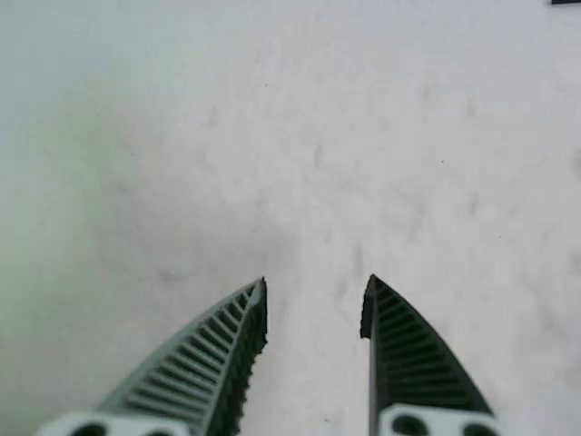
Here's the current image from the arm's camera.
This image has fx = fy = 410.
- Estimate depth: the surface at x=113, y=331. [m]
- about 0.171 meters
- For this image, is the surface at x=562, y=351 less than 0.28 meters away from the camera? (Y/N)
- Y
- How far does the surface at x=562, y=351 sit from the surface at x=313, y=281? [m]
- about 0.101 meters
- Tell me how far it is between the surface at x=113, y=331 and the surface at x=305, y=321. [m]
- about 0.080 meters
